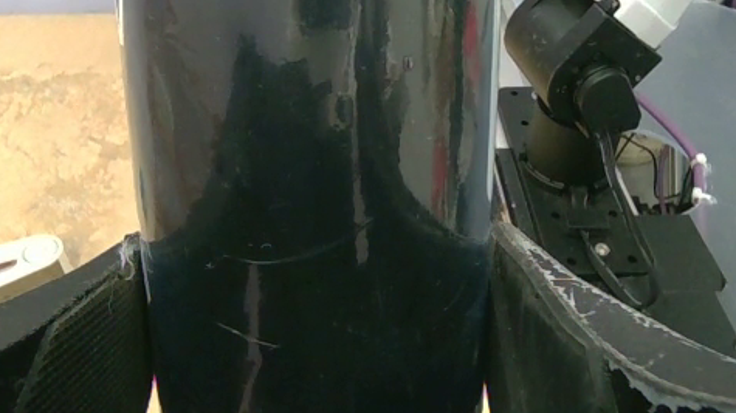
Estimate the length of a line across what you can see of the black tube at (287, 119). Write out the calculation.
Actual size ≈ 5.6 cm
Edges: (129, 119), (491, 119)
Apparent size = 491 − 129 = 362 px
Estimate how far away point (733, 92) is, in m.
0.58
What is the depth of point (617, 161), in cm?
49.9
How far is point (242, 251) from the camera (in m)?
0.10
